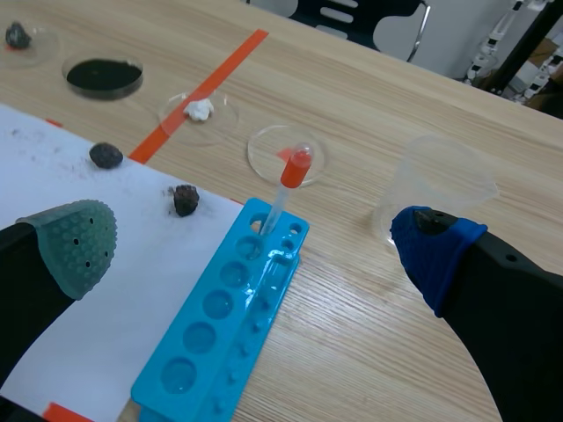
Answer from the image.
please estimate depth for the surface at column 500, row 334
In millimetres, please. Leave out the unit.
76
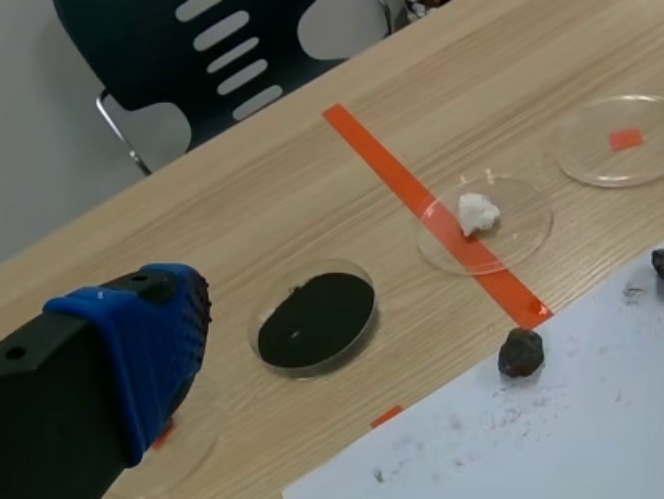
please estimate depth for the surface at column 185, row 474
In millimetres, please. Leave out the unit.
374
